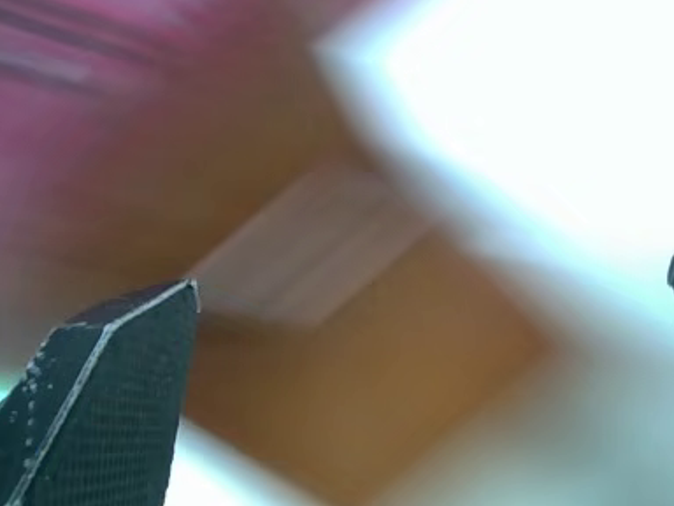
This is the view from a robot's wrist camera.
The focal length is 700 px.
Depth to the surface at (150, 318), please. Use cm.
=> 8.3cm
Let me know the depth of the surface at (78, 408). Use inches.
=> 2.6in
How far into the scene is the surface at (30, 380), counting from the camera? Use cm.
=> 6.9cm
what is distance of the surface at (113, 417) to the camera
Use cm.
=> 7.2cm
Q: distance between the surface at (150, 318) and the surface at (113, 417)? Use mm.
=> 14mm
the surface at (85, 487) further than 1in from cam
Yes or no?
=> Yes
